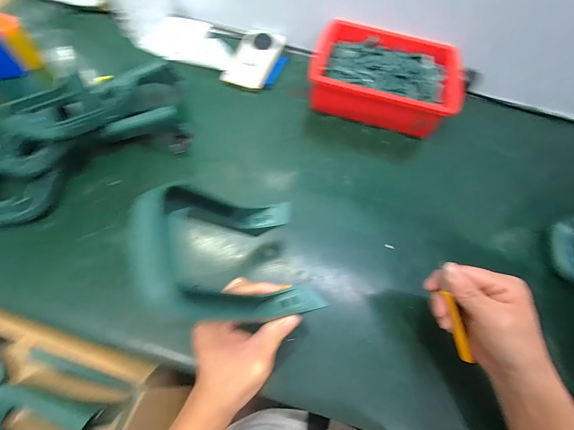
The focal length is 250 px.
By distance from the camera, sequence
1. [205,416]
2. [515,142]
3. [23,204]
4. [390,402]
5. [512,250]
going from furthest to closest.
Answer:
[515,142], [512,250], [23,204], [390,402], [205,416]

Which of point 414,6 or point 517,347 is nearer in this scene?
point 517,347

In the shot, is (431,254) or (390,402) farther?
(431,254)

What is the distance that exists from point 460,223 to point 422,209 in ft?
0.21

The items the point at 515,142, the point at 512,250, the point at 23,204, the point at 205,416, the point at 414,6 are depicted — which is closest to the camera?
the point at 205,416

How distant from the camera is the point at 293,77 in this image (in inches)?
19.58

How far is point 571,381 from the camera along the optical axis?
15.11 inches

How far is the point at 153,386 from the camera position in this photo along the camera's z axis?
295mm

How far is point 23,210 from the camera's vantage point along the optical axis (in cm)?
34.1

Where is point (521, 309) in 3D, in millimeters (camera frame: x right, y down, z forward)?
(214, 87, 225)

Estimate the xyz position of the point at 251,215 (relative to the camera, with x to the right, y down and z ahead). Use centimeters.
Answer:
(-4.1, 0.1, 28.6)

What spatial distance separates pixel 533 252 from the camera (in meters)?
0.38

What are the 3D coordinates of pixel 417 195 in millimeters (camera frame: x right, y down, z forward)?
(241, -37, 453)

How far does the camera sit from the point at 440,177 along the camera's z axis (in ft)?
1.47

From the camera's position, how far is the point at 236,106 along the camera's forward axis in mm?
496

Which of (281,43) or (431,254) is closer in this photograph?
(431,254)

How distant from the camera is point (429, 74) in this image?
1.529 ft

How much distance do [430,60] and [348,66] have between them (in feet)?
0.50

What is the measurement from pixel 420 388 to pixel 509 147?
445 millimetres

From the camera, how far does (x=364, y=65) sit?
1.592 feet

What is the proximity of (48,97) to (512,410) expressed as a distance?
69.8 centimetres

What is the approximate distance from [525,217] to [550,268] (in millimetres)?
86

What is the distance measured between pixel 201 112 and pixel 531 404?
60.0 centimetres
